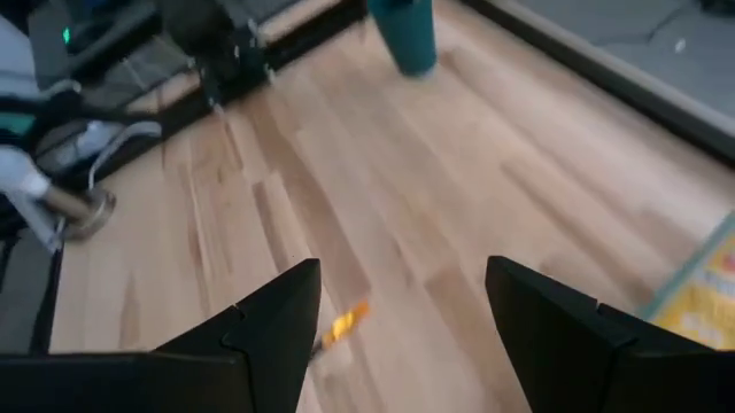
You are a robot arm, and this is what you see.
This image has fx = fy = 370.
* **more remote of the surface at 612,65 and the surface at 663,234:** the surface at 612,65
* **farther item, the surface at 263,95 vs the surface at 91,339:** the surface at 263,95
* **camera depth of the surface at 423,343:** 0.325 meters
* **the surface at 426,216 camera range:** 0.393 meters
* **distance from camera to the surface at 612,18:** 1.632 meters
